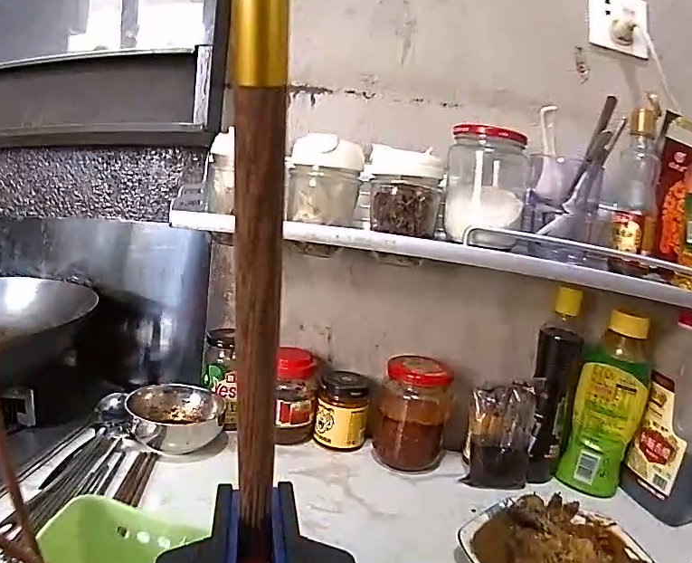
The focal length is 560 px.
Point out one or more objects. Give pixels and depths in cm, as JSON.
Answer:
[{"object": "holder", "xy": [109, 548], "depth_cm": 30.5}]

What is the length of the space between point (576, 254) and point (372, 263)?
263 millimetres

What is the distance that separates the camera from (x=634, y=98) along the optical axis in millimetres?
651

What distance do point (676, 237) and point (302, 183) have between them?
0.456 m

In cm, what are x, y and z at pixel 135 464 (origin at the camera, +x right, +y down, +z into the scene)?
(-24.2, 21.0, 58.6)

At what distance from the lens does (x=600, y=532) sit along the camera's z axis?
52.6 centimetres

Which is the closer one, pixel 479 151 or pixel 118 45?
pixel 479 151

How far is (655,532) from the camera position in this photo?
1.890 feet

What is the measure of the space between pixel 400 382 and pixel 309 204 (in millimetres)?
237

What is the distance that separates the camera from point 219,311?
758 millimetres

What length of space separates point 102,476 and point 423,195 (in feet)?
1.557

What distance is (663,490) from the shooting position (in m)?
0.606

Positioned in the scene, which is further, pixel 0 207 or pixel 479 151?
pixel 0 207

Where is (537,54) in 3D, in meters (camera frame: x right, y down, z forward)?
(0.257, -0.299, 0.659)

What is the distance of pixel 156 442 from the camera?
61.8cm

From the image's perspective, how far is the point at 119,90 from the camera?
0.685 meters

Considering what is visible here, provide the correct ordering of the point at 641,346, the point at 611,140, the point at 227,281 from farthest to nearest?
the point at 227,281 → the point at 641,346 → the point at 611,140

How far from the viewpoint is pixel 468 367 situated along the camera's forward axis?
0.731m
